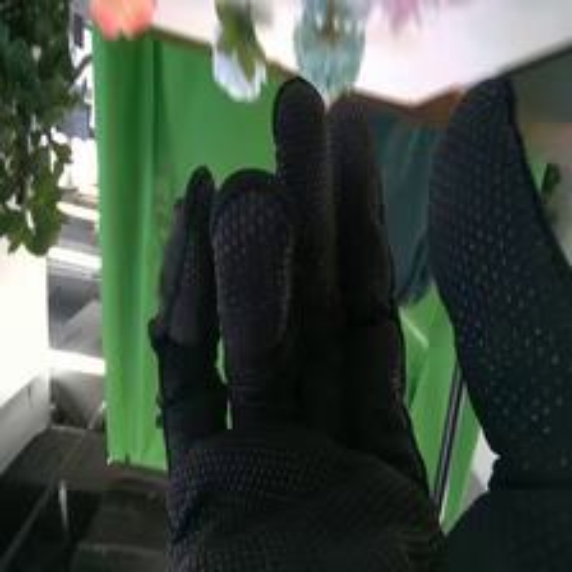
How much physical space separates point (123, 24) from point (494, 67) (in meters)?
0.23

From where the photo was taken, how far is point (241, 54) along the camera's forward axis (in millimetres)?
217

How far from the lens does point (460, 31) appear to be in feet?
0.53

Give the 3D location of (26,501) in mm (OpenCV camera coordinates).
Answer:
(-2006, 939, 2197)

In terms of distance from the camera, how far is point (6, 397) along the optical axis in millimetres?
2190

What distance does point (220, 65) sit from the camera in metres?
0.22

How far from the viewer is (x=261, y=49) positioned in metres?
0.23

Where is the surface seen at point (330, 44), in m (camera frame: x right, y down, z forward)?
(0.026, -0.084, 0.180)

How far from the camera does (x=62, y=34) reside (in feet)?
6.28

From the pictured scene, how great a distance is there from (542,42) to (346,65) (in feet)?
0.33

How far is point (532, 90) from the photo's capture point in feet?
0.63

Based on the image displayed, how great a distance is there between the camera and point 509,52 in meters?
0.16

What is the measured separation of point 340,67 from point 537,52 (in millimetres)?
105

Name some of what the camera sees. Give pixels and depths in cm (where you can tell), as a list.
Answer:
- pale blue-green flower (330, 49): 17.9 cm
- white flower (238, 70): 22.0 cm
- pink flower (121, 14)
